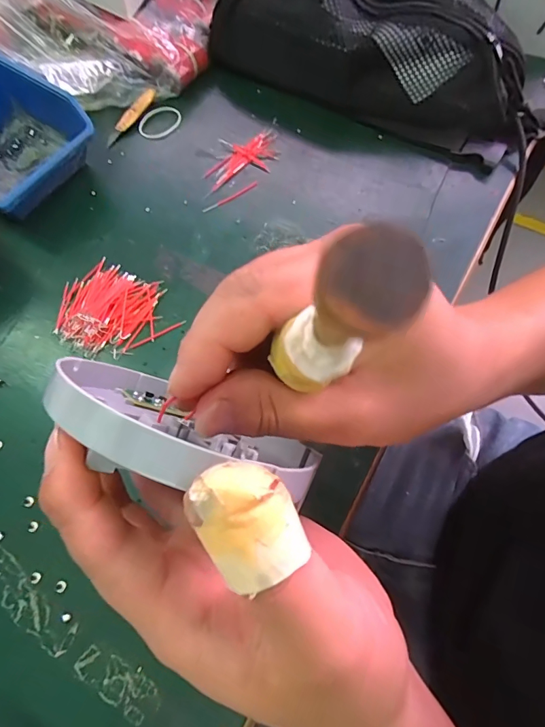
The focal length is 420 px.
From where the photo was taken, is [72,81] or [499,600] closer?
[499,600]

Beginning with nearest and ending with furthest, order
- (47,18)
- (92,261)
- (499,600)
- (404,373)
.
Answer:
(404,373)
(499,600)
(92,261)
(47,18)

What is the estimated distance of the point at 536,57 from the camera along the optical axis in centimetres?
40.7

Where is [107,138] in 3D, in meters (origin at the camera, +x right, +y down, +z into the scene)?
(-0.158, -0.215, 0.399)

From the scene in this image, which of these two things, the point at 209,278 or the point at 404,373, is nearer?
the point at 404,373

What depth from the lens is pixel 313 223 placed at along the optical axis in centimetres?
35.1

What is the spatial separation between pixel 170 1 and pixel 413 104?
0.897ft

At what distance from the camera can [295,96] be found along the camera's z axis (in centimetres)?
40.0

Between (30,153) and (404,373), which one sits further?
(30,153)

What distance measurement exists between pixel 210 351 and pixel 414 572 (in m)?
0.306

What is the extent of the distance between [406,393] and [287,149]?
31.3 centimetres

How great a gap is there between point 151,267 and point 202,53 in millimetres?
237

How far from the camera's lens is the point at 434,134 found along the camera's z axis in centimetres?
37.1

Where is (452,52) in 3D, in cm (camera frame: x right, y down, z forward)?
(14.7, -25.5, 34.2)

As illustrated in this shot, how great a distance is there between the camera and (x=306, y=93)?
0.394 meters

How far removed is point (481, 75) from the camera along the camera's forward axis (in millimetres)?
345

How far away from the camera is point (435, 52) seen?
13.54 inches

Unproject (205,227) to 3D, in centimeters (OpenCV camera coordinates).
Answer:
(-5.7, -11.7, 35.7)

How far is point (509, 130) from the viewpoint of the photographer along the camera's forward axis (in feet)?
1.168

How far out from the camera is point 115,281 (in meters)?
0.333

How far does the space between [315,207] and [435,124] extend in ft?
0.442

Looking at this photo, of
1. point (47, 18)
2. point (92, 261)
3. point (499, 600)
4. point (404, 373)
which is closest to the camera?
point (404, 373)

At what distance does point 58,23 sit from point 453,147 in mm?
385
